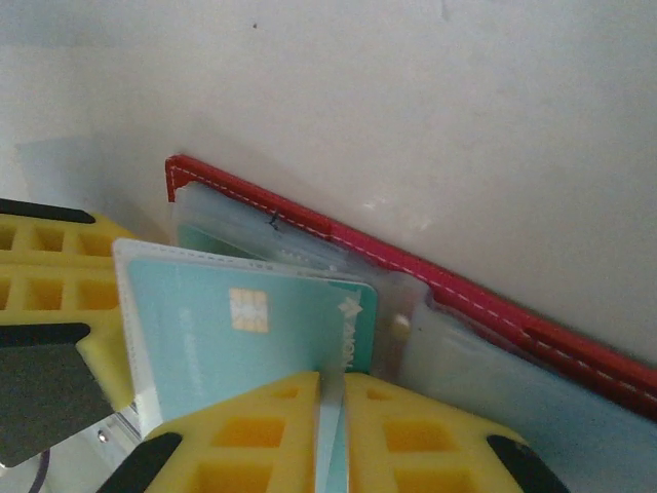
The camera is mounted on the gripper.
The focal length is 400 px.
> Tell me the horizontal and vertical moves to align the end effector with the teal credit card.
0.6 inches to the left, then 0.7 inches up
